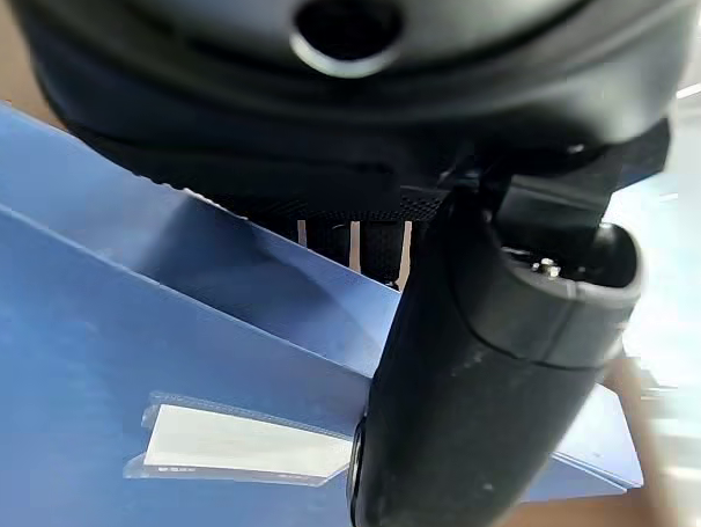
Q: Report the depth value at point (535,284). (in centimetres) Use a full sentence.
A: The range from the camera to point (535,284) is 6.2cm.
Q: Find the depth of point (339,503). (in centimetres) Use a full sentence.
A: The estimated depth of point (339,503) from the camera is 16.7cm.
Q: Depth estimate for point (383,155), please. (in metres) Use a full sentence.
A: The estimated depth of point (383,155) from the camera is 0.066m.
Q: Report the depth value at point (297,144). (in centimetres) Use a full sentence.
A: From the viewpoint of this photo, point (297,144) is 6.5cm away.
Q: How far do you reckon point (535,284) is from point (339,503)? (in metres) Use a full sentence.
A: The segment joining point (535,284) and point (339,503) has a length of 0.159m.
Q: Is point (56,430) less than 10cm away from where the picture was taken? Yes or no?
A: no
